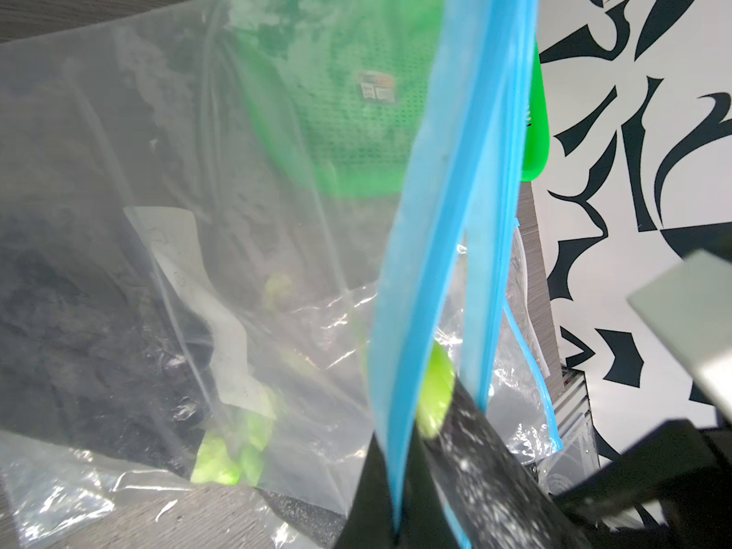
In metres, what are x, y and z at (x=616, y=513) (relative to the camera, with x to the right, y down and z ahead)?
(0.085, 0.076, 0.100)

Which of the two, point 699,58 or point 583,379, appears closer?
point 699,58

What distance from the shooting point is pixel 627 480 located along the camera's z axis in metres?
0.100

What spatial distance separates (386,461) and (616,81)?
24.09 inches

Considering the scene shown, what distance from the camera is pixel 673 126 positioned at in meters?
0.393

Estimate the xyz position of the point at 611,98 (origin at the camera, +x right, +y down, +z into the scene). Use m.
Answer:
(0.386, -0.258, 0.442)

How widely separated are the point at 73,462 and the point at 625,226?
2.278ft

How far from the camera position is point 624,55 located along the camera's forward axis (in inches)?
16.43

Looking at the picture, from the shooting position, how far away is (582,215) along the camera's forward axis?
0.518 meters

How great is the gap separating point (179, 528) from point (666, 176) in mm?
684

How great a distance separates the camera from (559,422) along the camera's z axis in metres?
0.540

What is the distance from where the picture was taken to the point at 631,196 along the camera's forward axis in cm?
45.3

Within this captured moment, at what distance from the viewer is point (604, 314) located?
1.724 ft

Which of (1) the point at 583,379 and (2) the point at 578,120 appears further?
(1) the point at 583,379

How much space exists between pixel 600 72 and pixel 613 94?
0.041 m

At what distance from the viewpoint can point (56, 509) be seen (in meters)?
0.223

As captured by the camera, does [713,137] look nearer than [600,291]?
Yes
